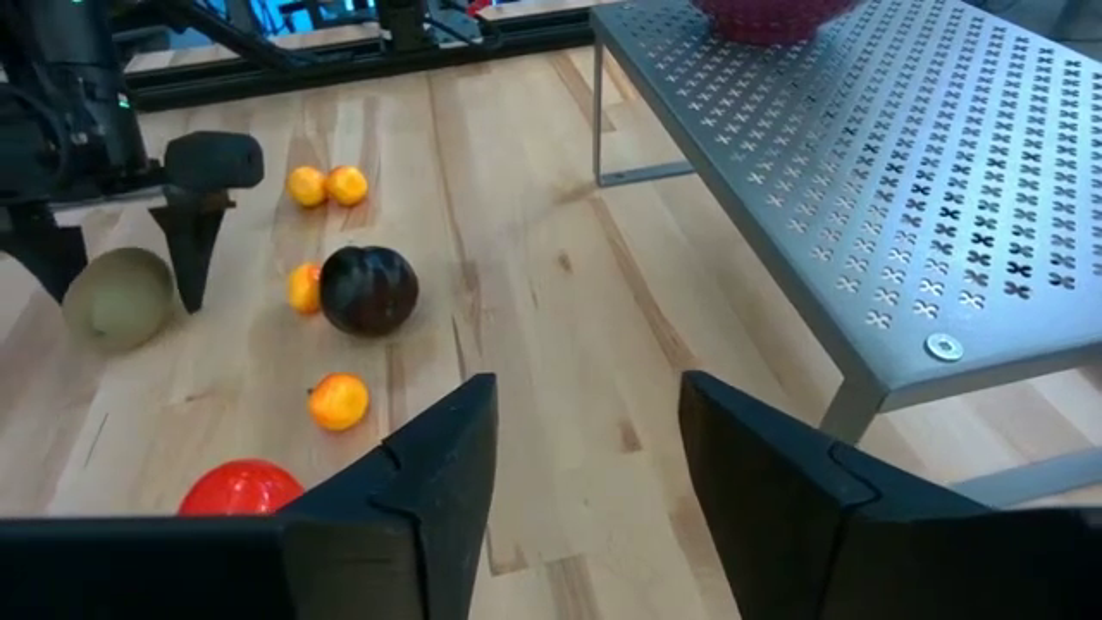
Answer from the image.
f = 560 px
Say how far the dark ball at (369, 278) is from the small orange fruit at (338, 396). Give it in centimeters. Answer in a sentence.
distance from the dark ball at (369, 278) to the small orange fruit at (338, 396) is roughly 7.2 cm
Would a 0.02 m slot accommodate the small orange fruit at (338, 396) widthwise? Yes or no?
No
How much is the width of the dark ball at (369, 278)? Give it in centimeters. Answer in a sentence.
The dark ball at (369, 278) measures 5.7 cm across.
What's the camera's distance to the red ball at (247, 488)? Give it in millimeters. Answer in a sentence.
Seen from the camera, the red ball at (247, 488) lies at a depth of 248 mm.
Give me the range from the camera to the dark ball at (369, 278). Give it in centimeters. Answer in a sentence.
The distance from the camera to the dark ball at (369, 278) is 32.9 cm.
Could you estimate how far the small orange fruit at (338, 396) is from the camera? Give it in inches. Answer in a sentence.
Measured from the camera, the small orange fruit at (338, 396) is 11.9 in away.
